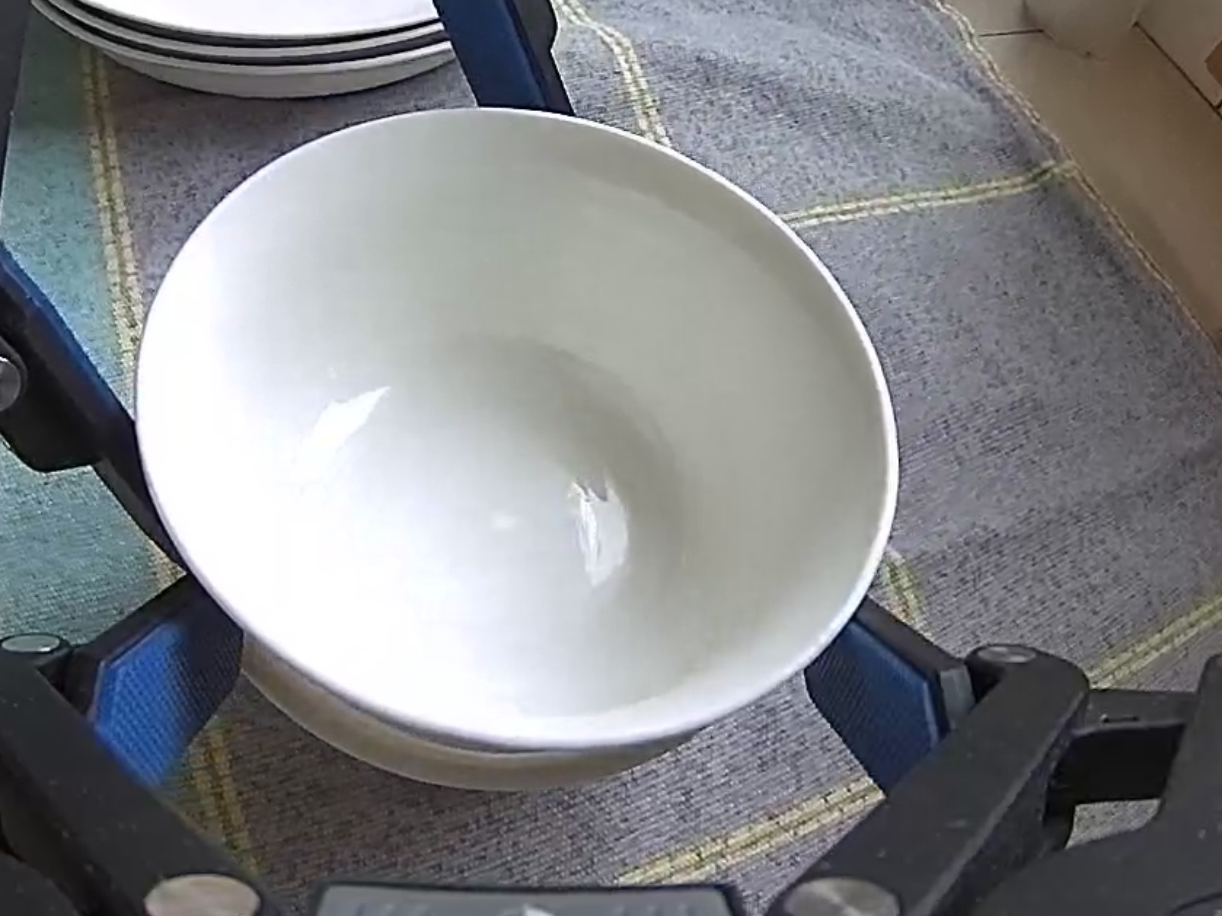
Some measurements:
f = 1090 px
What's the actual width across the top bowl at pixel (x=509, y=421)?
9.9 cm.
Camera distance of the top bowl at pixel (x=509, y=421)?
18.0 cm.
